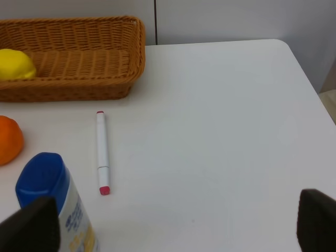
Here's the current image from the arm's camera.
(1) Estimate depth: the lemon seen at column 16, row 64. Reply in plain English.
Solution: Along the camera's viewing axis, the lemon seen at column 16, row 64 is 52.1cm out.
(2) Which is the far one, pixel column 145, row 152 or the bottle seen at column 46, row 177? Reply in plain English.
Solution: In this photo, of pixel column 145, row 152 and the bottle seen at column 46, row 177, the more distant one is pixel column 145, row 152.
